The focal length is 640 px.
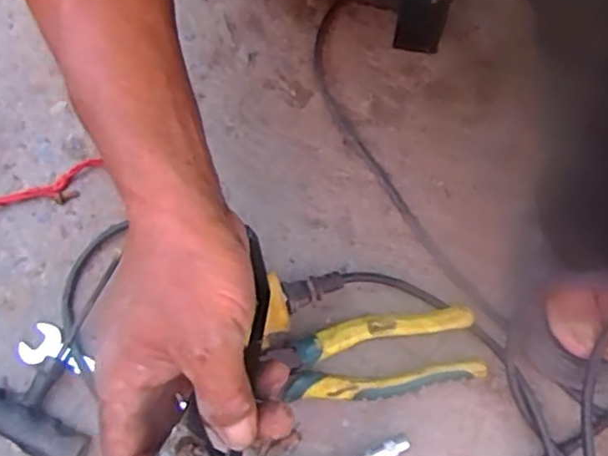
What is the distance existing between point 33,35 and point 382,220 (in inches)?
13.98

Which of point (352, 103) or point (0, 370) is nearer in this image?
point (0, 370)

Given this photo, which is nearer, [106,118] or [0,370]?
[106,118]

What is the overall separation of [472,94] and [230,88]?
0.207 m

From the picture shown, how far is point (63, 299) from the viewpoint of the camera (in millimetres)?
453

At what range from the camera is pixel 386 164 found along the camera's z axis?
1.682 ft

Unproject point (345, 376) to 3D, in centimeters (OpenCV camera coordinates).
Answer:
(2.7, 9.7, 42.9)

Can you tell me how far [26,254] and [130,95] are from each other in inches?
9.20

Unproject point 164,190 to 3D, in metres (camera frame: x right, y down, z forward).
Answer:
(-0.064, -0.018, 0.286)

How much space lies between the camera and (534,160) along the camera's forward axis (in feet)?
1.656

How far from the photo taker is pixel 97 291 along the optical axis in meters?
0.446

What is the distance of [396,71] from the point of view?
557mm

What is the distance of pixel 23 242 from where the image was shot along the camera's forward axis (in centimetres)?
47.4

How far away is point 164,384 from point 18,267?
0.233 metres

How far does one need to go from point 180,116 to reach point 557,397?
32.1 cm

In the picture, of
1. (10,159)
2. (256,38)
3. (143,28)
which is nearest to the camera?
(143,28)

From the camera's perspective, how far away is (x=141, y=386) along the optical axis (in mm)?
288

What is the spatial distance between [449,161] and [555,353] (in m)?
0.164

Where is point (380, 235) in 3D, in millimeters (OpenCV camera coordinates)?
(58, 4, 493)

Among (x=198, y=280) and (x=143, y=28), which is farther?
(x=143, y=28)

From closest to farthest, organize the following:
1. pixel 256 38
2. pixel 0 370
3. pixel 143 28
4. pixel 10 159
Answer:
pixel 143 28
pixel 0 370
pixel 10 159
pixel 256 38

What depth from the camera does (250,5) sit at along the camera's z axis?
0.586m

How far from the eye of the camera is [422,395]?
0.443 metres
